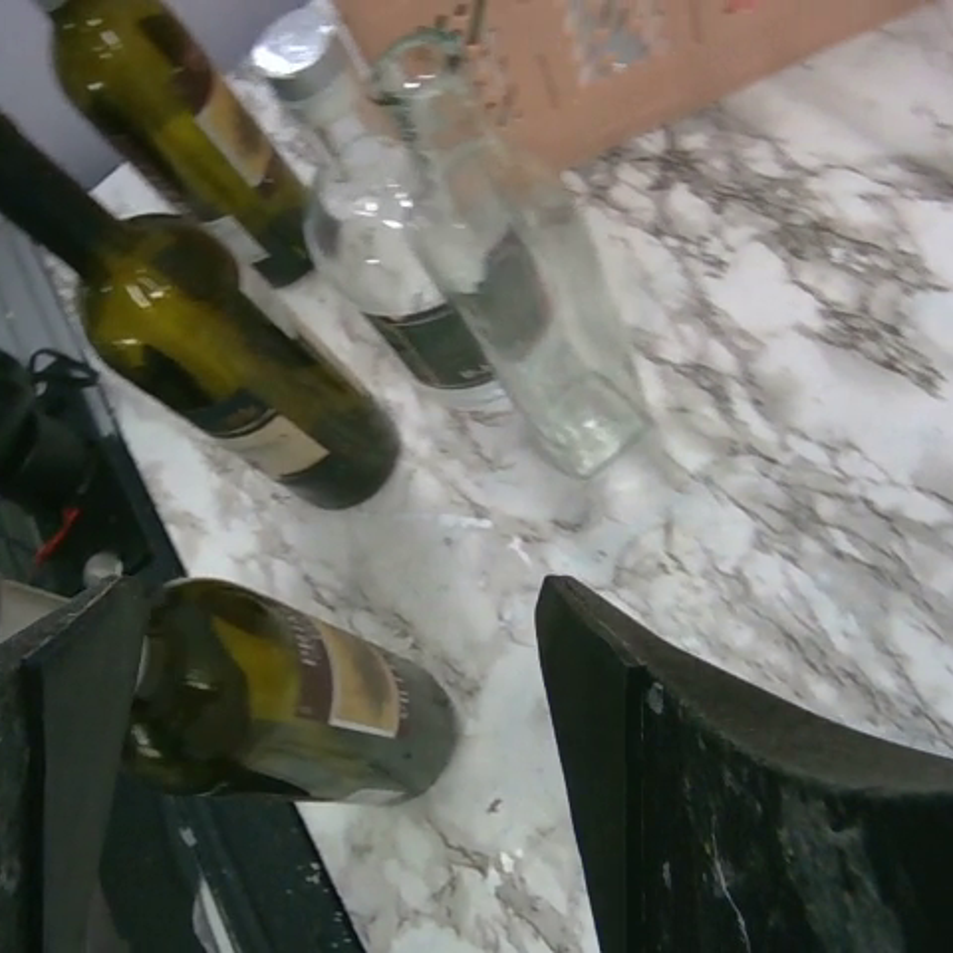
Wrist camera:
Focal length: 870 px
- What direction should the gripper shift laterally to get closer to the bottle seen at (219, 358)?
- Left.
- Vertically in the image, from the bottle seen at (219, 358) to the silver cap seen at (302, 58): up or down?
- Up.
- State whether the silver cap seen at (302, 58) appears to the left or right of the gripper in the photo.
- Left.
